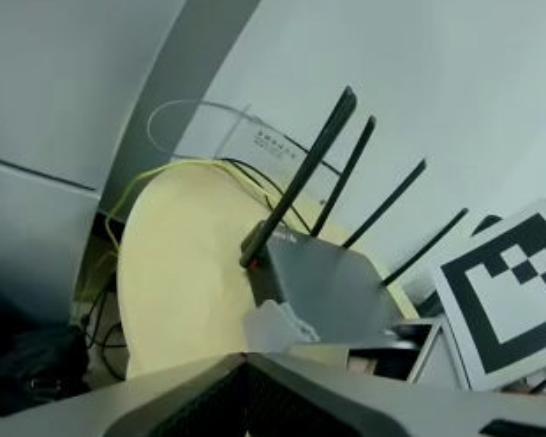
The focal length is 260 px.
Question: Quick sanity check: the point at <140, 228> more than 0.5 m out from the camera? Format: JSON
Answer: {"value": false}

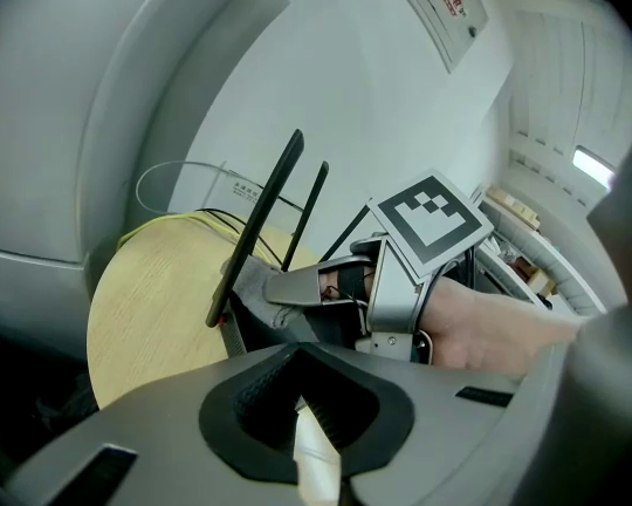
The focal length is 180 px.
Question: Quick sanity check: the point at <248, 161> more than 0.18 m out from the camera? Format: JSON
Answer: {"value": true}

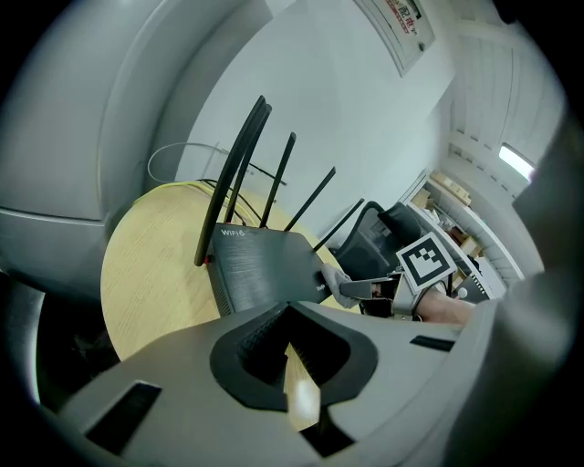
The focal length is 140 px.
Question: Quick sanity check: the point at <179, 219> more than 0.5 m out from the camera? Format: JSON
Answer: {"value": false}

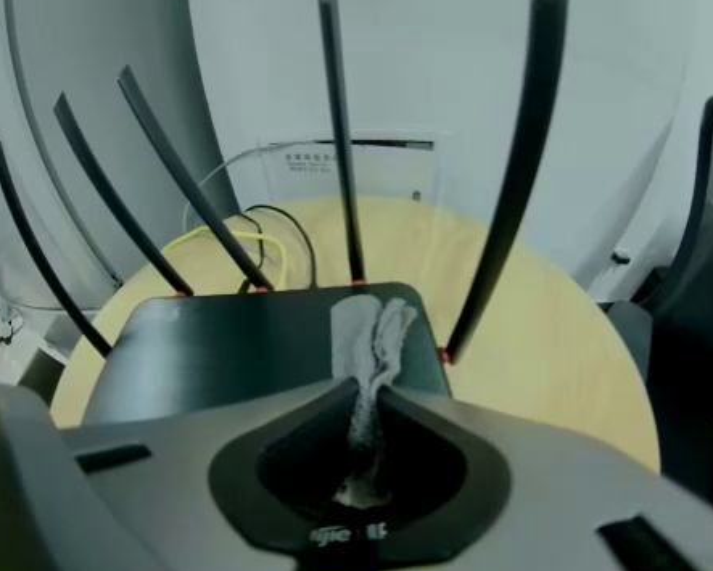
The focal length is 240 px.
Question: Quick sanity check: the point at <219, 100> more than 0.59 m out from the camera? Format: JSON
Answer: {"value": false}

